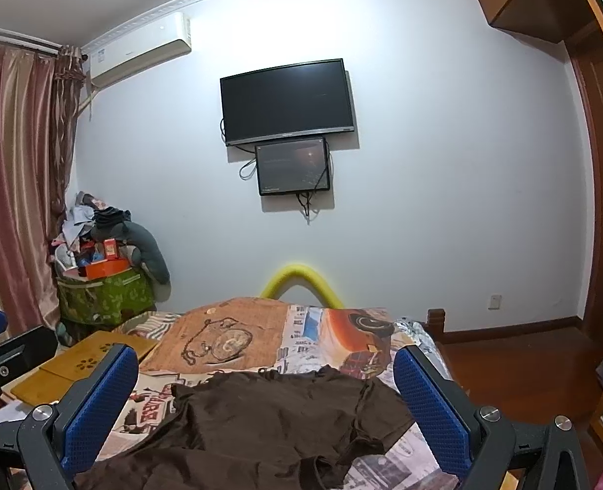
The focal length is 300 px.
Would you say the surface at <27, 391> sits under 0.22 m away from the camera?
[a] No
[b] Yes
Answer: [a] No
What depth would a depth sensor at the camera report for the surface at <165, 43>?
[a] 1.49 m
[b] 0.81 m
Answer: [a] 1.49 m
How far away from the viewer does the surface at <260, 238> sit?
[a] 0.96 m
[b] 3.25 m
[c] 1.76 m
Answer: [c] 1.76 m
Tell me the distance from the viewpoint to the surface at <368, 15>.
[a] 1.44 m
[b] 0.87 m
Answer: [a] 1.44 m
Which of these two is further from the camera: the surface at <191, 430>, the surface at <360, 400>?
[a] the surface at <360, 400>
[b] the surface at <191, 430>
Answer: [a] the surface at <360, 400>
